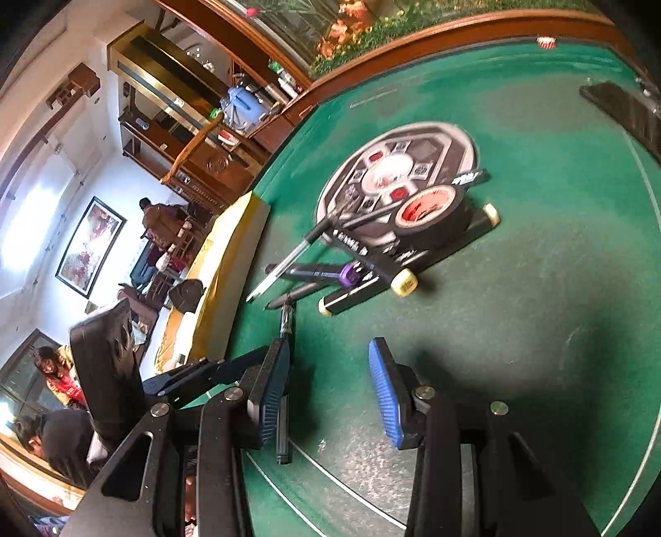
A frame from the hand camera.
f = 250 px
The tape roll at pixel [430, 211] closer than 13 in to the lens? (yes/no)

yes

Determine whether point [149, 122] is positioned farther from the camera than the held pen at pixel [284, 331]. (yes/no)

yes

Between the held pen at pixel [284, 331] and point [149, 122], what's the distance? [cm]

It's about 430.0 cm.

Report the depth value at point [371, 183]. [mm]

About 264 mm.

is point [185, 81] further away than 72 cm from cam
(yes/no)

yes

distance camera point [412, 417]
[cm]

Close to 7.1 cm.

